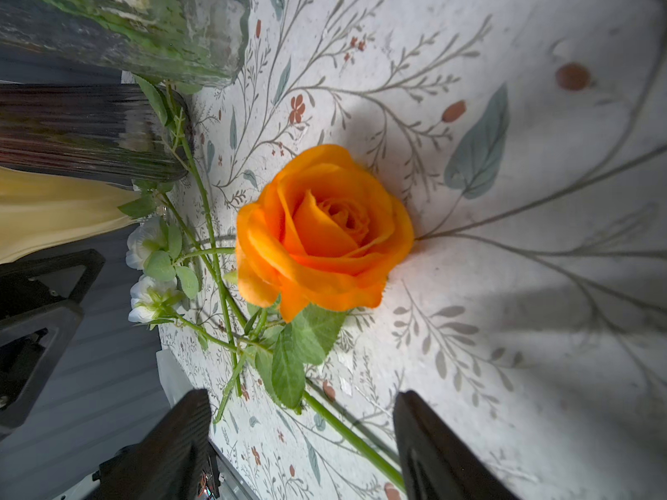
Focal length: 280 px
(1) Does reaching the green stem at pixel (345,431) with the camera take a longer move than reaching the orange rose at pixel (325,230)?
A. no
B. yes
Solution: B.
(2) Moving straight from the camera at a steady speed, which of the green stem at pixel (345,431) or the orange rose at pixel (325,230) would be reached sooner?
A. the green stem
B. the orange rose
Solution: B.
